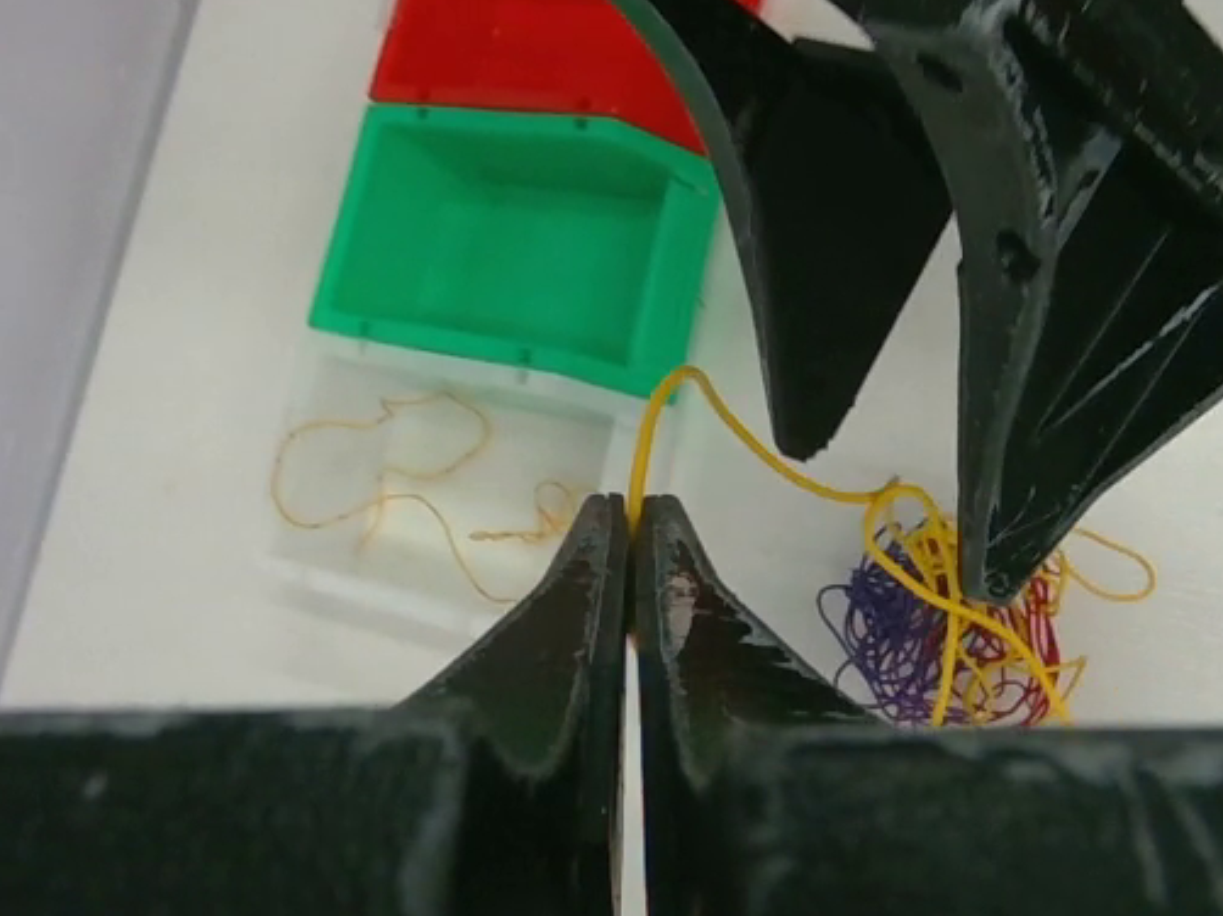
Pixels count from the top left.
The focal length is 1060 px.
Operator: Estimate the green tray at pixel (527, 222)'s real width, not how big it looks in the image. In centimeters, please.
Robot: around 12.3 centimeters
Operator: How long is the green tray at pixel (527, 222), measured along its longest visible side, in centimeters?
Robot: around 18.3 centimeters
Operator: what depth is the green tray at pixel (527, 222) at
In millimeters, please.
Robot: around 578 millimeters
